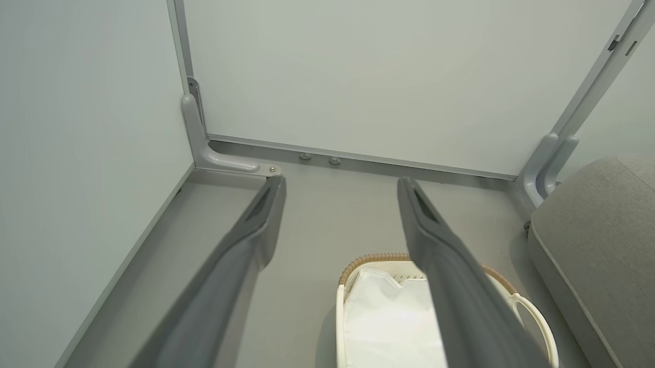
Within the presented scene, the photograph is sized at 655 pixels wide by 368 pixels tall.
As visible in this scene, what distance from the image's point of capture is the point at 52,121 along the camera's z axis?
0.31 meters

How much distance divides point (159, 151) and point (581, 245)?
0.83m

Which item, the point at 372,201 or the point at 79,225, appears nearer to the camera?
the point at 79,225

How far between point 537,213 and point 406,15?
1.778 feet

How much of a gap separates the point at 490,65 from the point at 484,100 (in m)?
0.09

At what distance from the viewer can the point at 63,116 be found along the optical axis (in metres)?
0.32

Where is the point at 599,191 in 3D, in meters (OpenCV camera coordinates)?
(0.506, 0.014, 0.479)

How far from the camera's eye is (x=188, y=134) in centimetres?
64.9

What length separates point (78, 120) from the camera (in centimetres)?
34.4

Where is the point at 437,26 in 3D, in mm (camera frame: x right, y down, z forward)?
(243, -349, 600)

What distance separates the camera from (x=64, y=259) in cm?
34.3

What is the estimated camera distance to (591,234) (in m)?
0.47

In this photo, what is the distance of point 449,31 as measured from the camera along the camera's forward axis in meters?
0.60

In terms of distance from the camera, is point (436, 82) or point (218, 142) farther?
point (218, 142)

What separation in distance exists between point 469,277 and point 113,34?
516 millimetres

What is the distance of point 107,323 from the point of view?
1.546 feet
